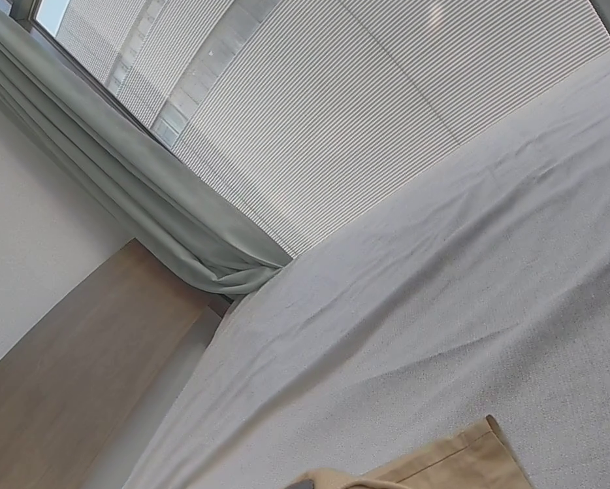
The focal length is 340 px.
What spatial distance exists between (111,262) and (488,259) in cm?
118.7

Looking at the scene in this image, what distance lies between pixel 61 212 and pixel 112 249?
0.809 ft

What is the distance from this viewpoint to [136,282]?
114.8 centimetres

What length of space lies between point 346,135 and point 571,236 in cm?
84.2

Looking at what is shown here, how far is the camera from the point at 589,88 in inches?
20.37

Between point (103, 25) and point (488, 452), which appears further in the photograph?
point (103, 25)

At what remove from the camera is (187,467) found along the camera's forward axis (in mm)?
516

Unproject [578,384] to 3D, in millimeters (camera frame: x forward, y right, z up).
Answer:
(182, 193, -90)

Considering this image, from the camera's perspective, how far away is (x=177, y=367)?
1.109 metres

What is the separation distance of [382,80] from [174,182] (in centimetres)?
73.8

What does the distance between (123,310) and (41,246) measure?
37.7cm

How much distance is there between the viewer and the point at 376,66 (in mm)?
933

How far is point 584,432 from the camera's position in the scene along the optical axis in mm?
153

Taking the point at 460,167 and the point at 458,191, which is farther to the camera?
the point at 460,167

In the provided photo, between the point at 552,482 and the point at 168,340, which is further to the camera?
the point at 168,340

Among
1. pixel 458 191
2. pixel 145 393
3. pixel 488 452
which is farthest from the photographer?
pixel 145 393

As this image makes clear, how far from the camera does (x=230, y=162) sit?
123.1cm

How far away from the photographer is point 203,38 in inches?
40.75

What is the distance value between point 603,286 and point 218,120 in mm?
1185

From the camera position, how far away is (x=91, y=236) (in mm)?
1162

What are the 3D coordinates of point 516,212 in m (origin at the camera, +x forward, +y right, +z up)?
(0.408, 0.278, 0.051)

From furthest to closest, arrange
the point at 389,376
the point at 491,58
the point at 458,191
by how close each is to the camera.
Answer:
the point at 491,58 > the point at 458,191 > the point at 389,376

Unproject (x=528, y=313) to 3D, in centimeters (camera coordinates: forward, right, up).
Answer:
(26.8, 20.3, -5.6)
